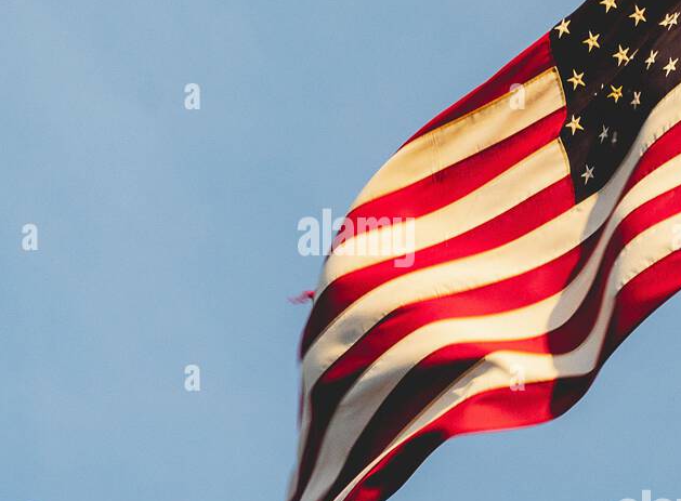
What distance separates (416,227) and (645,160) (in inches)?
67.6

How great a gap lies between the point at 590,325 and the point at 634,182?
78 centimetres

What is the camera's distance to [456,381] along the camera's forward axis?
42.3 feet

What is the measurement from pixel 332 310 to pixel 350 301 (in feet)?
0.41

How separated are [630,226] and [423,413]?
1.56m

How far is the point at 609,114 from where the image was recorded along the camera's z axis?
13.2 metres

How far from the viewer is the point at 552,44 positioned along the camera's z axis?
13716 millimetres

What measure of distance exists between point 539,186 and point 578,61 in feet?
2.55

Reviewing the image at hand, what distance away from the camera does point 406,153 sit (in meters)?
14.0

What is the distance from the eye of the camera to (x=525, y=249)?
43.3 feet

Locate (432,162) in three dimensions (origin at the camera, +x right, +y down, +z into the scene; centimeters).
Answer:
(53, -51, 1389)

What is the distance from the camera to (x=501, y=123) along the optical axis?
13797 mm

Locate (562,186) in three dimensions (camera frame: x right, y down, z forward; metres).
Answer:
(1.22, -0.35, 13.27)

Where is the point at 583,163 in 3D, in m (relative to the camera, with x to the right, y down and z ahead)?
(1.34, -0.48, 13.26)

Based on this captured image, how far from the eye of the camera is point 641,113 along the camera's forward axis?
42.4 feet

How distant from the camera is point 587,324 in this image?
12.5 metres

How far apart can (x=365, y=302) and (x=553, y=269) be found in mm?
1099

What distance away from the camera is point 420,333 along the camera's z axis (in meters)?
13.1
